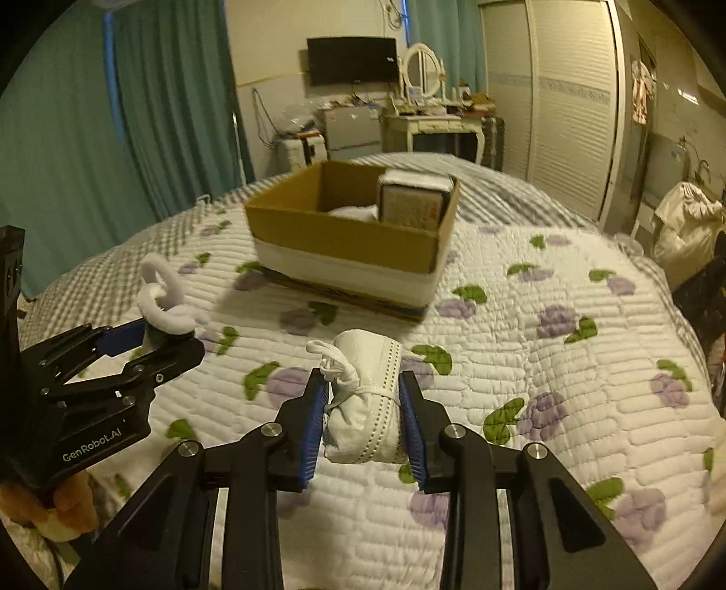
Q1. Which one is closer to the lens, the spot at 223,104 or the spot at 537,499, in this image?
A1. Should be the spot at 537,499.

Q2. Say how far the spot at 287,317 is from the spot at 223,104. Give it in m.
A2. About 2.194 metres apart.

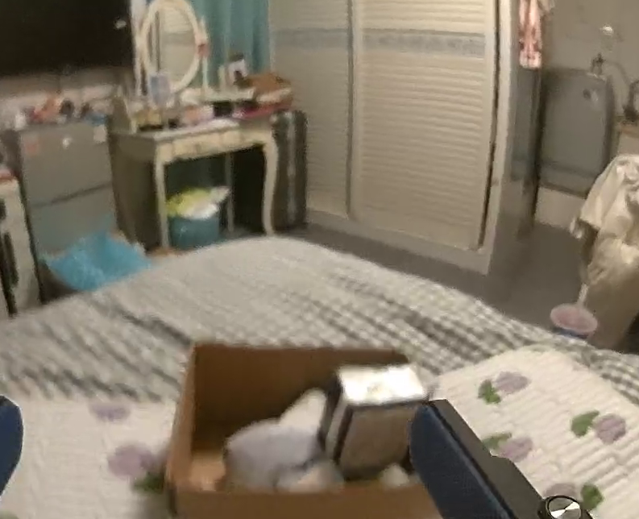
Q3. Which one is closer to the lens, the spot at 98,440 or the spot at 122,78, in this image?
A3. Should be the spot at 98,440.

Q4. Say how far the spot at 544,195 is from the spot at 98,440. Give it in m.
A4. About 3.420 metres apart.

